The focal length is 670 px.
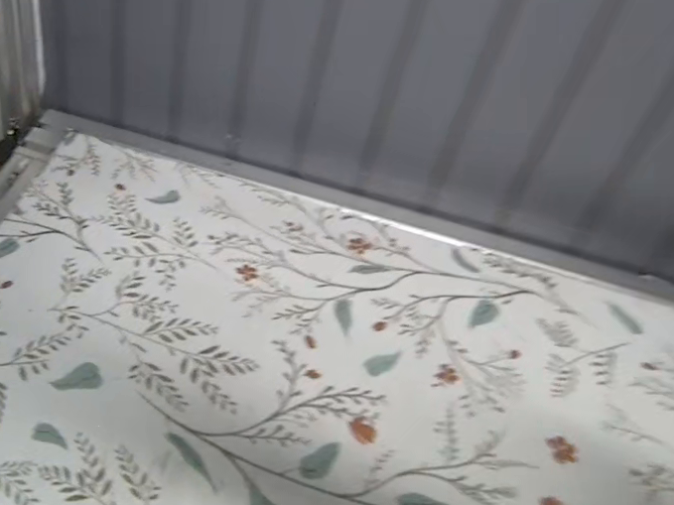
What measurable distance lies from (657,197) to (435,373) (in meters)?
0.22

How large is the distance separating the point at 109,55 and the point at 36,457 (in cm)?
33.5

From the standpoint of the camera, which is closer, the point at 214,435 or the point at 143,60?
the point at 214,435

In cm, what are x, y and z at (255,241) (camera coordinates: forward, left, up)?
(50.6, 6.4, 0.8)

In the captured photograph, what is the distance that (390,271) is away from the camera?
51.7cm

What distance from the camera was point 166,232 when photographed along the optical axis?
49.0 centimetres

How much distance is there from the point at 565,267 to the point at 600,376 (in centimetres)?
8.9

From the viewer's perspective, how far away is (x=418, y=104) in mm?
542

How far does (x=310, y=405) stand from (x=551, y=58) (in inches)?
10.93

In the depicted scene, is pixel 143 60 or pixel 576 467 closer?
pixel 576 467

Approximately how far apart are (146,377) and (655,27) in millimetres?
384

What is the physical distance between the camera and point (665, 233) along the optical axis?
58.7cm

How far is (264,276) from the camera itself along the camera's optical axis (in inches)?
19.09

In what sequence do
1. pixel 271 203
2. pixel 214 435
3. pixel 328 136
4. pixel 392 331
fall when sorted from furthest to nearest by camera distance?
1. pixel 328 136
2. pixel 271 203
3. pixel 392 331
4. pixel 214 435

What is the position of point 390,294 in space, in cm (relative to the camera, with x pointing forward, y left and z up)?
(50.2, -3.1, -2.6)

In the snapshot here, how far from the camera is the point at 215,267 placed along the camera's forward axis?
18.86 inches

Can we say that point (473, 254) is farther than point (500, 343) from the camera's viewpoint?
Yes

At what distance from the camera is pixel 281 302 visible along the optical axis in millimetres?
474

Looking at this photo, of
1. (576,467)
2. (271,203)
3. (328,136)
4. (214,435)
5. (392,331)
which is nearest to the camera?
(214,435)

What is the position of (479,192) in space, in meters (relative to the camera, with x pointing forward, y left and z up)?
(0.587, -0.105, 0.047)

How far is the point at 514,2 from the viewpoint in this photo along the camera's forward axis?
48.4 cm

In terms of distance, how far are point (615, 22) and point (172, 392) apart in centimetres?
36.0

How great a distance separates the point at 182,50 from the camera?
536mm
